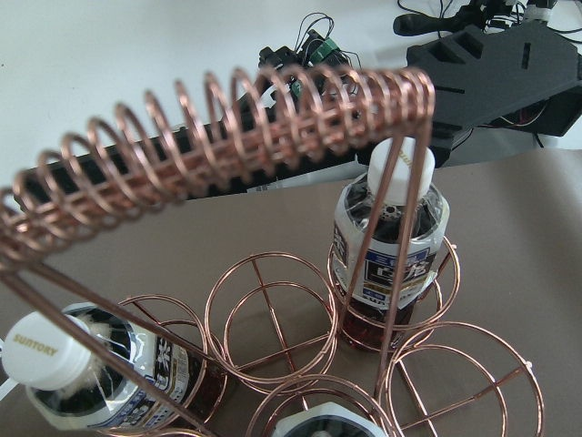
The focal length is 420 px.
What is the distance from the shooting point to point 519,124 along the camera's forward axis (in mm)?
590

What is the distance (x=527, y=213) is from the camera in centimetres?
42.7

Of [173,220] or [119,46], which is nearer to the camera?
[173,220]

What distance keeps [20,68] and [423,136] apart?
0.87 meters

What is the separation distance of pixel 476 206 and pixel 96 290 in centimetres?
39.2

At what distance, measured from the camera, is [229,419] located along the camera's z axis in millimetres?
348

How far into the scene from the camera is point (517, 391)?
34.4cm

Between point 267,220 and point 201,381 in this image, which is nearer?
point 201,381

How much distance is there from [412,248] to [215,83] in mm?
162

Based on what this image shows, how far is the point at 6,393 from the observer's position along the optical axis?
37.3cm

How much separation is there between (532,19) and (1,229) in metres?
0.78

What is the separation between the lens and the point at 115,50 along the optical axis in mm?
757

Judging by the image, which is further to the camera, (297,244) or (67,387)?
(297,244)

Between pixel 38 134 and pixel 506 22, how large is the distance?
30.28 inches

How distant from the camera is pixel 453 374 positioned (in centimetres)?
35.4

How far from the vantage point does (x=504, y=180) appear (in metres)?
0.45

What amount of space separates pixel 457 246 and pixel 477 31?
307 millimetres

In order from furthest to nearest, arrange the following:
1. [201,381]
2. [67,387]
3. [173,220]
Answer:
[173,220], [201,381], [67,387]

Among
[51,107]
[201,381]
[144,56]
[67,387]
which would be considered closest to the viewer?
[67,387]

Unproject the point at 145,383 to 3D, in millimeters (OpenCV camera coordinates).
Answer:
(-49, 55, 143)

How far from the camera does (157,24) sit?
0.79 meters

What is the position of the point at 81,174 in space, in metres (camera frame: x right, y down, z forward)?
(-0.041, -0.009, 0.083)

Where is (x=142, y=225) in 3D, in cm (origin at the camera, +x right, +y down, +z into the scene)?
(-15.9, 0.5, 45.3)
